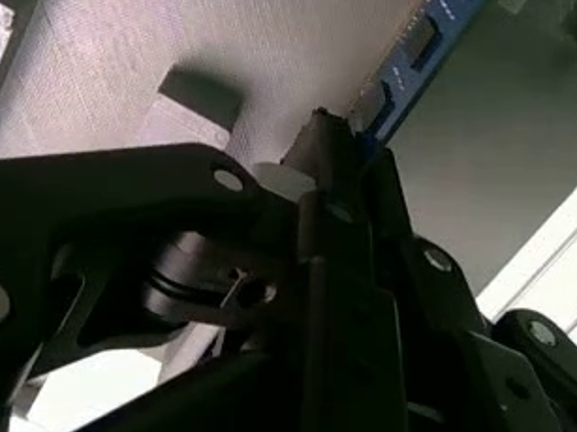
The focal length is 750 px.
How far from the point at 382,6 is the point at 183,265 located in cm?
7.2

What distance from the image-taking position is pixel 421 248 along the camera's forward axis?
12.9 centimetres

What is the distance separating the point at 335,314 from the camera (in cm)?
9.0

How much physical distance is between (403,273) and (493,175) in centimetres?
5.5

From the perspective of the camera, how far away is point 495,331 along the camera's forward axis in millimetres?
119

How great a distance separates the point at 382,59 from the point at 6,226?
0.093 m

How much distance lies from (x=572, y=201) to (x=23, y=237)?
133mm

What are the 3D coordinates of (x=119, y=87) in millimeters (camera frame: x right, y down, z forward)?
(-36, -28, 159)

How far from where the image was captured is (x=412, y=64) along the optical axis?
0.462 feet

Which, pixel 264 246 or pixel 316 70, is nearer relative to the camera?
pixel 264 246

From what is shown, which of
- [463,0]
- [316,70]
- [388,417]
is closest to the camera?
[388,417]

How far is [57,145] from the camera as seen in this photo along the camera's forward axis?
167mm

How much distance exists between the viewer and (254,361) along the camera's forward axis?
0.087 metres

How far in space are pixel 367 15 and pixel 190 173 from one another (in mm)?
60

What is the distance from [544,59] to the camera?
5.96 inches

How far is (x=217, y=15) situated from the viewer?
0.150 m

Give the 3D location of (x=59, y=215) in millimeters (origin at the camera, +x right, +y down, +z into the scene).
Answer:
(-27, 0, 88)

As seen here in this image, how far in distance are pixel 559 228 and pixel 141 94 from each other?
10.3 centimetres

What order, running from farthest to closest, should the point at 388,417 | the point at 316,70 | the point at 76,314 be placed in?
the point at 316,70 → the point at 76,314 → the point at 388,417

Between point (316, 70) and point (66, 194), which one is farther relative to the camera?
point (316, 70)

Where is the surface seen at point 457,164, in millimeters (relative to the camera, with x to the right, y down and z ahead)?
(37, -11, 164)

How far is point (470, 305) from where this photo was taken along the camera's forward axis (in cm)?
11.8

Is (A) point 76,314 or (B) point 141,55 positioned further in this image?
(B) point 141,55
